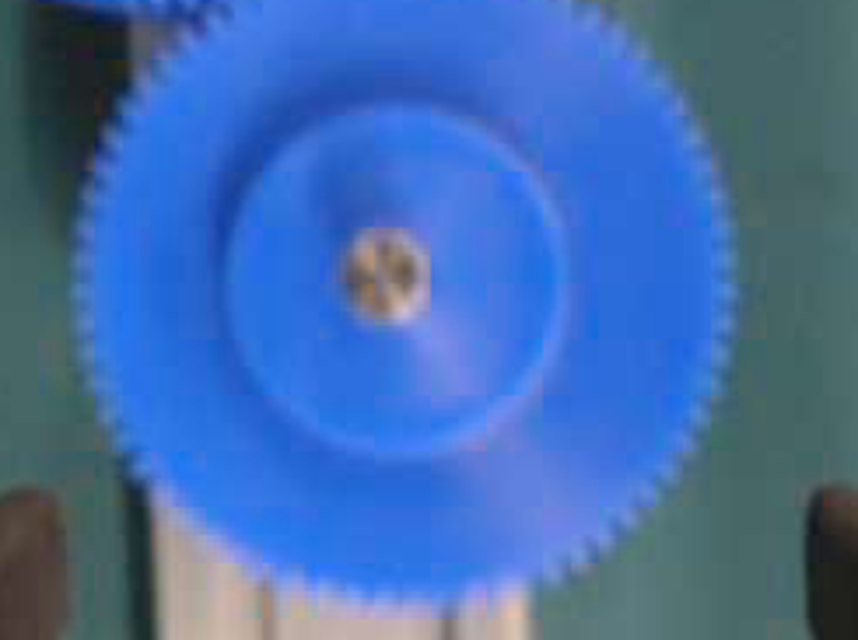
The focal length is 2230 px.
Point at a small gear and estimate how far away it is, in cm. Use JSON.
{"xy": [407, 274], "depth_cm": 31.7}
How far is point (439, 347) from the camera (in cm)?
33.1
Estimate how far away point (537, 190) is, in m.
0.331
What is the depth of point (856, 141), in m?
0.392
